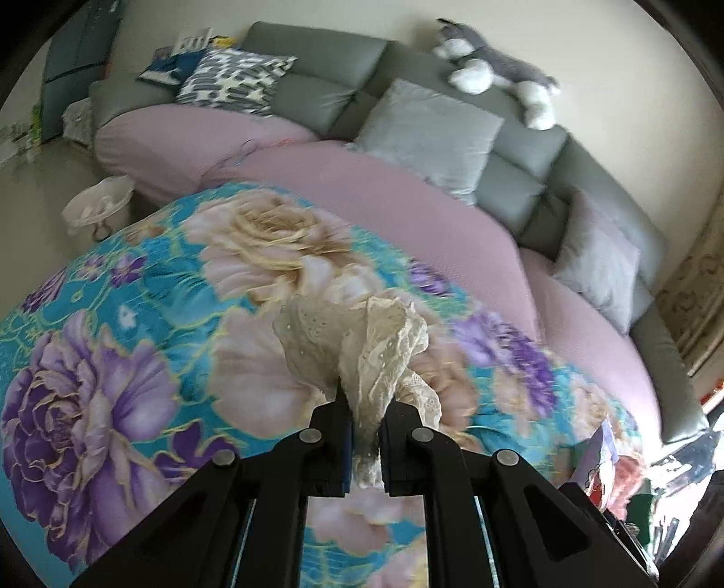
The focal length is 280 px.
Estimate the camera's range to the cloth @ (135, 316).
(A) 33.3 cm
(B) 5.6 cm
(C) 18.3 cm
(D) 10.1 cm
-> (C)
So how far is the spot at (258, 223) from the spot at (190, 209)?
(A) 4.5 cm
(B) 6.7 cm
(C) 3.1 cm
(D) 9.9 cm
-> (D)
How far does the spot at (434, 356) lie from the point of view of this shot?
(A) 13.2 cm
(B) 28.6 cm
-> (B)
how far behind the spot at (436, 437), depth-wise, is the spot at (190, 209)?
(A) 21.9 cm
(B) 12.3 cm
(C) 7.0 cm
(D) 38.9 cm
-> (A)
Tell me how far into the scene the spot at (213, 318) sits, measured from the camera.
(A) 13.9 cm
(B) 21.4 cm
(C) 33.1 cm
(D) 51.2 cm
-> (B)
